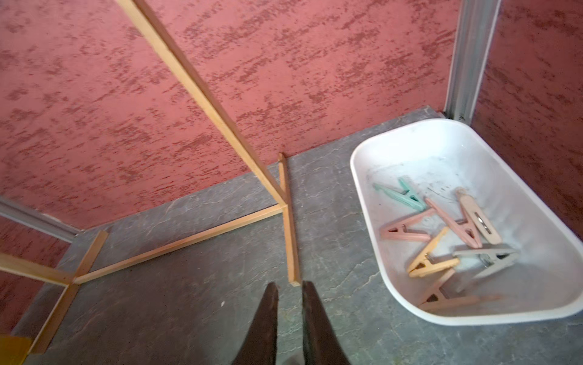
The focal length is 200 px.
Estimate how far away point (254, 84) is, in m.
0.375
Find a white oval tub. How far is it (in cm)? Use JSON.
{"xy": [441, 148], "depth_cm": 32.5}
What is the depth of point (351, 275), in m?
0.294
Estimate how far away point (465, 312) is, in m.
0.214
